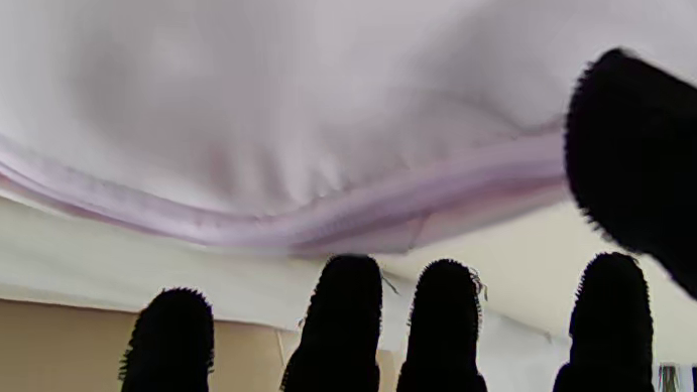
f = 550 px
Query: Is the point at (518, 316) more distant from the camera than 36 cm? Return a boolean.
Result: true
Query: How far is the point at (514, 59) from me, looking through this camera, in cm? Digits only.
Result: 17.6
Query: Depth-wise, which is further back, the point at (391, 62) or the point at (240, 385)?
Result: point at (240, 385)
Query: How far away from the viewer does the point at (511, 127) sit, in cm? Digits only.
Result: 21.5
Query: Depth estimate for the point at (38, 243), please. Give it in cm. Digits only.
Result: 31.8
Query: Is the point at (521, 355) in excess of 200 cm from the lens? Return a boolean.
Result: false
